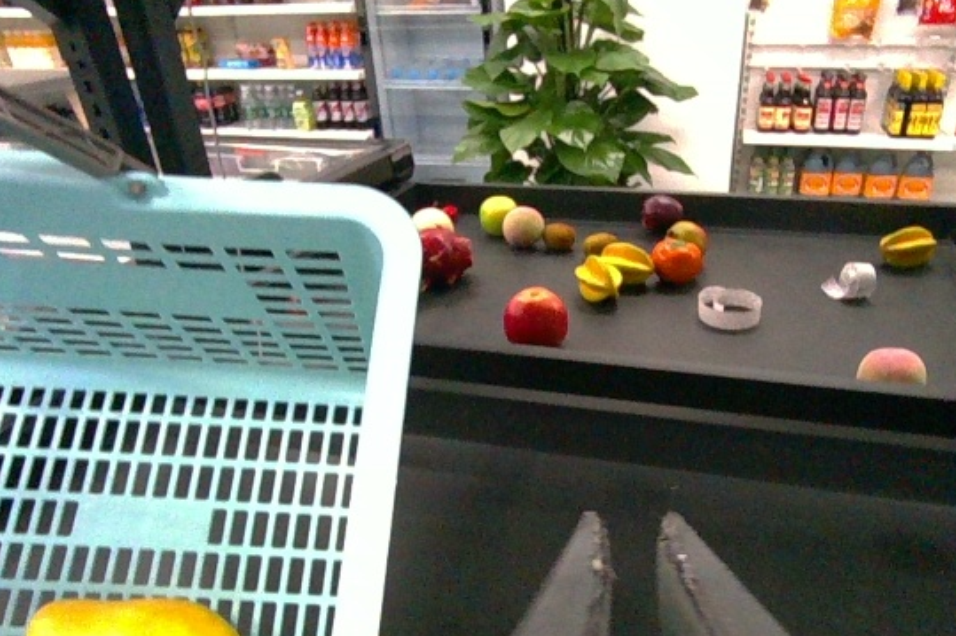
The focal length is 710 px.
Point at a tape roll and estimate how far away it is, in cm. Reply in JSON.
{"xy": [731, 307], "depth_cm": 109.8}
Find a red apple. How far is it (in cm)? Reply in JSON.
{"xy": [534, 318], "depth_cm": 98.8}
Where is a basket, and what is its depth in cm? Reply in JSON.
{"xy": [203, 381], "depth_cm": 50.1}
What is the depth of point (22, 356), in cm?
48.8
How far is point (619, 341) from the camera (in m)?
1.04
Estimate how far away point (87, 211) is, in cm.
31.8
